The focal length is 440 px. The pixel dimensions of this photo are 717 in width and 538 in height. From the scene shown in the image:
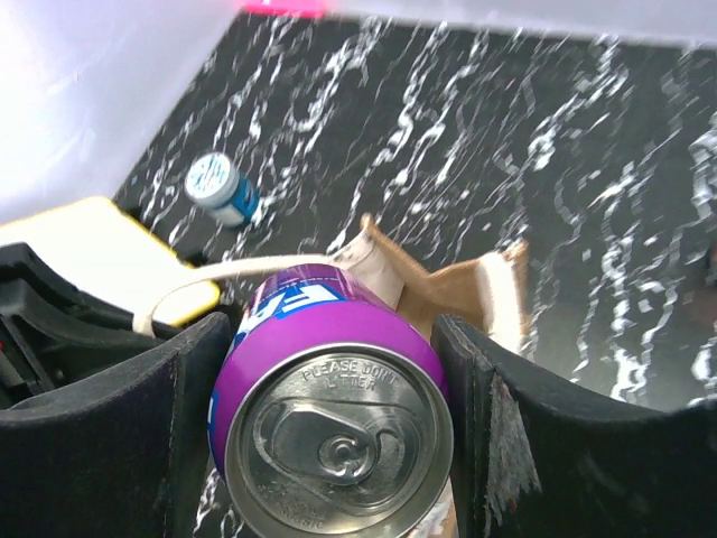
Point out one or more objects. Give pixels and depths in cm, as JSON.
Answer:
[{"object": "blue-and-white can", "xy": [224, 188], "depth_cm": 51.6}, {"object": "purple can", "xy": [325, 336], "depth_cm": 10.1}]

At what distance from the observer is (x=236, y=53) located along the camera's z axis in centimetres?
71.9

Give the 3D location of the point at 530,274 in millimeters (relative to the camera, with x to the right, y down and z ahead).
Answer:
(172, 1, 441)

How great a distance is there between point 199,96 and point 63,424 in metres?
0.738

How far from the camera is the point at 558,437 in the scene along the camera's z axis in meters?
0.067

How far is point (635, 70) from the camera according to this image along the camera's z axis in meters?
0.500

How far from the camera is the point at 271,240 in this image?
1.798ft

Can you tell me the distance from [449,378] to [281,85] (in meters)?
0.633

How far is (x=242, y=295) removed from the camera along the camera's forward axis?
0.528 meters

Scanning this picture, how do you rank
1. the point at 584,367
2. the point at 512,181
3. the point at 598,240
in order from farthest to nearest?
1. the point at 512,181
2. the point at 598,240
3. the point at 584,367

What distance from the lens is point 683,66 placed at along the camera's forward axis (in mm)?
484

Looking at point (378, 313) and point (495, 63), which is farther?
point (495, 63)

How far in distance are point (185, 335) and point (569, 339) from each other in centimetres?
37.9

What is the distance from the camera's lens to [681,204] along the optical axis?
426mm

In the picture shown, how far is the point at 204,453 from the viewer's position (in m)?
0.121

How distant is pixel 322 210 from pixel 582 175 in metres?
0.295

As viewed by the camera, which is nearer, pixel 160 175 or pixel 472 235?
pixel 472 235

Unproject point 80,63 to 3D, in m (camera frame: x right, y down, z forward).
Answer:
(-0.378, -0.284, 0.589)
